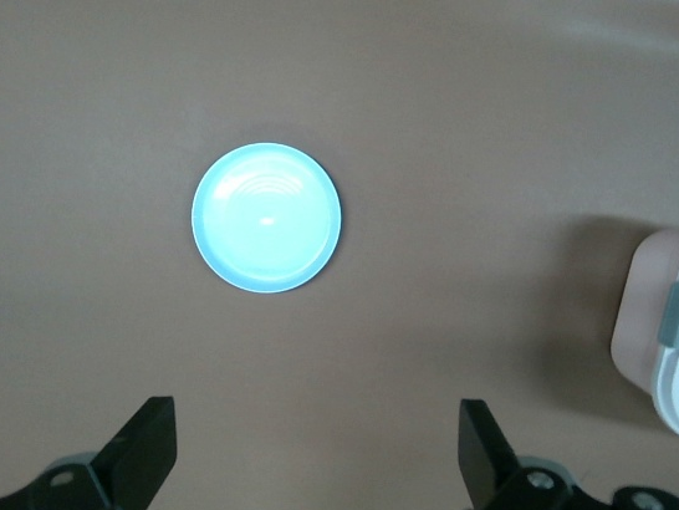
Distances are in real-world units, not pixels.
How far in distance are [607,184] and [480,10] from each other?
27.2 centimetres

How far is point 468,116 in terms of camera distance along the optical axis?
1.967 ft

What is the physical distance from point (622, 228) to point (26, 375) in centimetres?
79.7

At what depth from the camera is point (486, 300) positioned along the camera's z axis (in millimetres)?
615

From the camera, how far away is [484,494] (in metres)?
0.121

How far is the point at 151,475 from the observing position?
0.447ft

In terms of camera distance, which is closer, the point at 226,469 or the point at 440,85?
the point at 440,85

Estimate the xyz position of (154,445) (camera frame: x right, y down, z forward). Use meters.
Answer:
(-0.053, 0.054, 0.139)

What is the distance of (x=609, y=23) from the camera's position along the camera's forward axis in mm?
586

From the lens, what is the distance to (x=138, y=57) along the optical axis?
60.7 cm

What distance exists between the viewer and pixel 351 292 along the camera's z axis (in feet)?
2.034

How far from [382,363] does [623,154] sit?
1.330ft

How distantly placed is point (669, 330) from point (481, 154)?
283mm

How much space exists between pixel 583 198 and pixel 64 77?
0.680m

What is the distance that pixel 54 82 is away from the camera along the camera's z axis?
61.2 cm

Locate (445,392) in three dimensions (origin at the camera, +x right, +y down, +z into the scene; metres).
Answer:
(0.138, 0.178, 0.625)

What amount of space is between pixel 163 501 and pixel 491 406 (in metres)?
0.452

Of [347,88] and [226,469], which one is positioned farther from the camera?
[226,469]

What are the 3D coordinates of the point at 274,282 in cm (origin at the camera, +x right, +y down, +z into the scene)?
(-8.2, 3.5, 61.3)

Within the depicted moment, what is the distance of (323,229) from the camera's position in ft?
1.991
